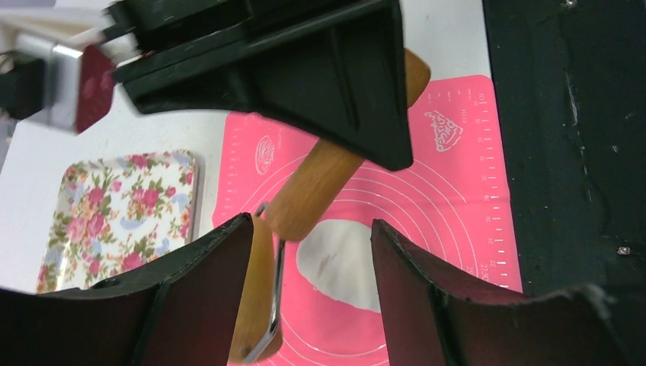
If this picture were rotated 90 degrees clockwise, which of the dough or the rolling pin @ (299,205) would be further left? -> the dough
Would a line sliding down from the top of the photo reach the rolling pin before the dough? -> yes
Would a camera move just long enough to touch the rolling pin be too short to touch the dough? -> yes
